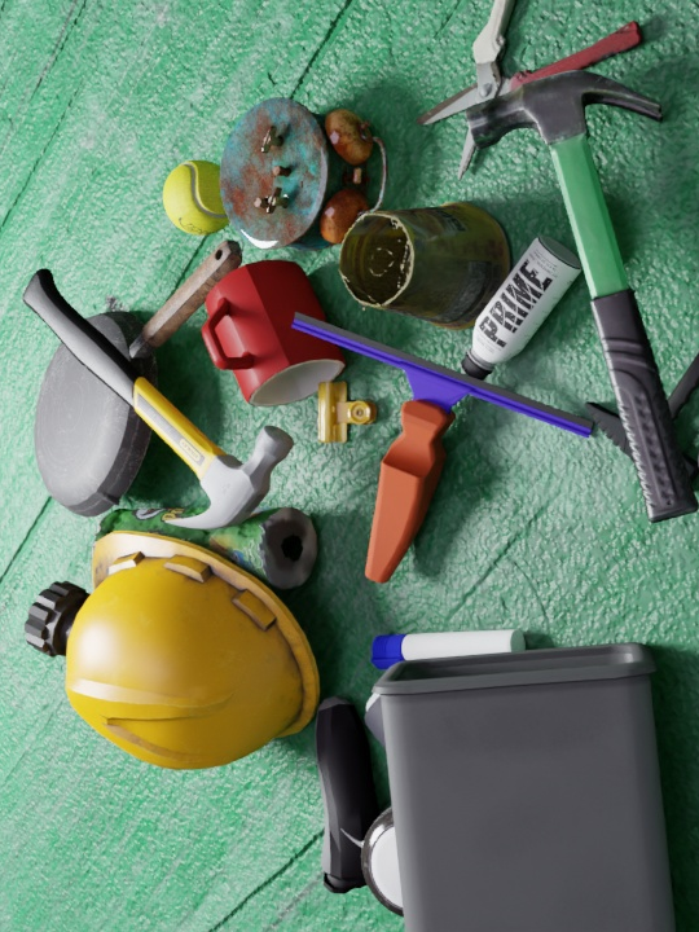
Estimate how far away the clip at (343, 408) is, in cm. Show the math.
Edge pixels: (342, 380), (342, 443)
Actual span across the view ≈ 5.2 cm
Span in the image = 443 - 380 = 63 px
Focal length ≈ 1190 px
Depth = focal length · actual span / span in the image = 1190 · 5.2 / 63 = 98.2 cm
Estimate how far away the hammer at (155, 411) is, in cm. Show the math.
Edge pixels: (23, 296), (274, 469)
Actual span across the view ≈ 26.5 cm
Span in the image = √((274 - 23)² + (469 - 296)²) = 305 px
Depth = focal length · actual span / span in the image = 1190 · 26.5 / 305 = 103.4 cm
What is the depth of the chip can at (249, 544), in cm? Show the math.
Edge pixels: (97, 536), (318, 536)
Actual span across the view ≈ 19.8 cm
Span in the image = 318 - 97 = 221 px
Depth = focal length · actual span / span in the image = 1190 · 19.8 / 221 = 106.6 cm
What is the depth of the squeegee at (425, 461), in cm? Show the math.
Edge pixels: (292, 324), (592, 435)
Actual span across the view ≈ 25.2 cm
Span in the image = √((592 - 292)² + (435 - 324)²) = 320 px
Depth = focal length · actual span / span in the image = 1190 · 25.2 / 320 = 93.7 cm
